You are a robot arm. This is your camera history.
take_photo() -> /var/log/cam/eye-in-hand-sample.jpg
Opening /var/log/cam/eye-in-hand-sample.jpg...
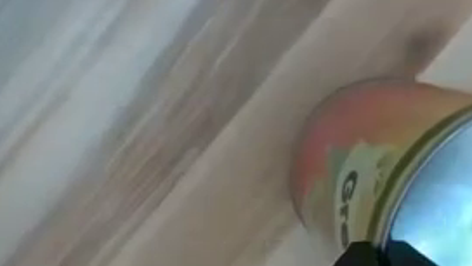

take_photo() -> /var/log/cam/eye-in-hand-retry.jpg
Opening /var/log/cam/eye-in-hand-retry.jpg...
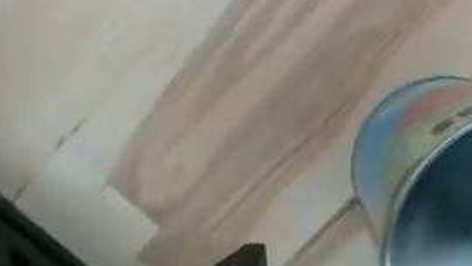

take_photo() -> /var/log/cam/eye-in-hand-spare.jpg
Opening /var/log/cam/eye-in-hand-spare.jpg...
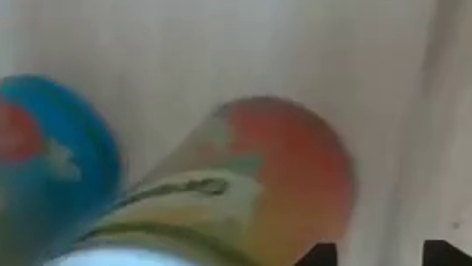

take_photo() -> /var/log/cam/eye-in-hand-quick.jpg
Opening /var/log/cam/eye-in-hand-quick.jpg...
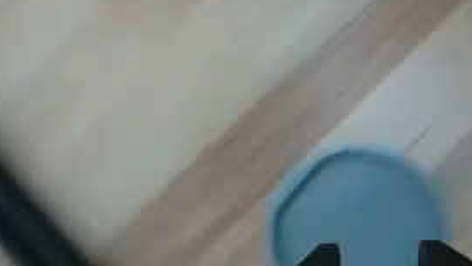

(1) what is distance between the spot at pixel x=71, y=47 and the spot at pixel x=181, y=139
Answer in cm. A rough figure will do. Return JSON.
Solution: {"answer_cm": 7}
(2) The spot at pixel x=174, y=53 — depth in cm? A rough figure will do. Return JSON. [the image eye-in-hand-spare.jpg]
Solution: {"answer_cm": 20}
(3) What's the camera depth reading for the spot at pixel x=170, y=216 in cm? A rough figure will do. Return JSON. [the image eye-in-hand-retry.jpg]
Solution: {"answer_cm": 22}
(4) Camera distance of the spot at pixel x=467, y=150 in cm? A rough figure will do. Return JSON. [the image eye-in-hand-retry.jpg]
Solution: {"answer_cm": 13}
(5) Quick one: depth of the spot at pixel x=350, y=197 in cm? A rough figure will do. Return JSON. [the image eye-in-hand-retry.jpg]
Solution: {"answer_cm": 21}
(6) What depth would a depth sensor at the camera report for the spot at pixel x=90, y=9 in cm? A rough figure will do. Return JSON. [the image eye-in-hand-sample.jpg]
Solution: {"answer_cm": 21}
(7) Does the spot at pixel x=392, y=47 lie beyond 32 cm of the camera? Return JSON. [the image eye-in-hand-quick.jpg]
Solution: {"answer": false}
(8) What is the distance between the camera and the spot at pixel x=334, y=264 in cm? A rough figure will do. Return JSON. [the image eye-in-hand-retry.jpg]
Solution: {"answer_cm": 22}
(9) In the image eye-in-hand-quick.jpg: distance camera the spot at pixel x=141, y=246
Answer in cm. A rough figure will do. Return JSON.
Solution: {"answer_cm": 27}
